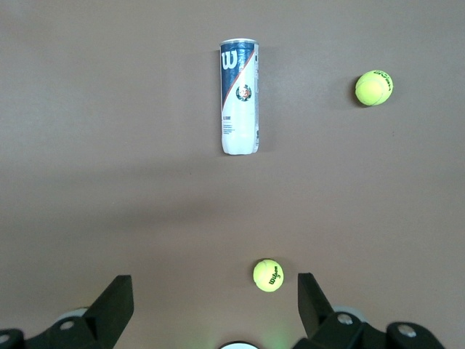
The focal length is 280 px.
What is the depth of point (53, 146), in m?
0.61
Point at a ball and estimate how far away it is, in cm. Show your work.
Position in the image: (373, 87)
Opposite edges: (362, 75), (386, 99)
Size in pixels = sqrt((386 - 362)**2 + (99 - 75)**2) = 34 px
Actual size ~ 6.5 cm
Distance = focal length * actual size / size in pixels = 280 * 6.5 / 34 = 53.5 cm
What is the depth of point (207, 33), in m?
0.56
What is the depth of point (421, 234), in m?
0.65
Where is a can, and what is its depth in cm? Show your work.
Position in the image: (237, 52)
Opposite edges: (239, 38), (240, 154)
Size in pixels = sqrt((240 - 239)**2 + (154 - 38)**2) = 116 px
Actual size ~ 20.8 cm
Distance = focal length * actual size / size in pixels = 280 * 20.8 / 116 = 50.2 cm
